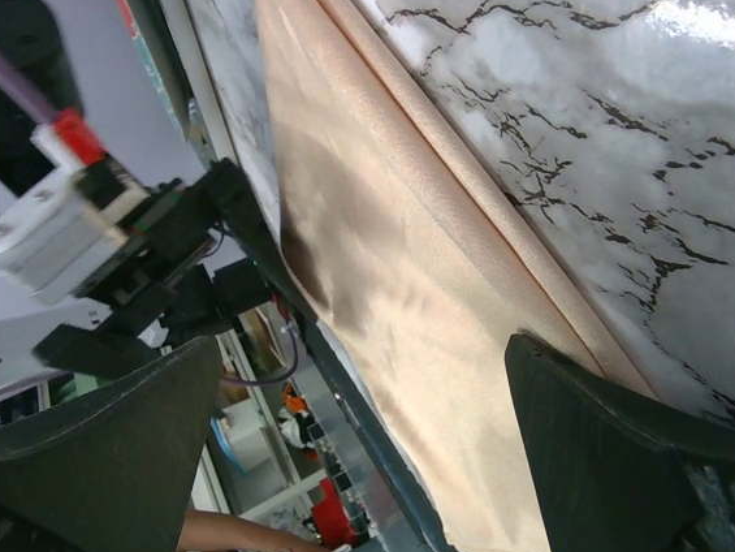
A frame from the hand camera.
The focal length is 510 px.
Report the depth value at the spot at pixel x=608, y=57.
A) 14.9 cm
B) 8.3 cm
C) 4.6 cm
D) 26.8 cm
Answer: B
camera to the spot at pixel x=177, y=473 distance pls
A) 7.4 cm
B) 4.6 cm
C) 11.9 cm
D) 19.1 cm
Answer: C
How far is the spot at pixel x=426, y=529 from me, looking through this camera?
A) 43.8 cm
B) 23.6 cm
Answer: A
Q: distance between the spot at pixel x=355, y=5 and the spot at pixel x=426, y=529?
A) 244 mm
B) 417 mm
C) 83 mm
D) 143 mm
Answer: B
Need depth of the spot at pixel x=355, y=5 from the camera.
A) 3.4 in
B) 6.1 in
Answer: B
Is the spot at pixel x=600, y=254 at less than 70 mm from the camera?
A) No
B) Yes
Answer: A
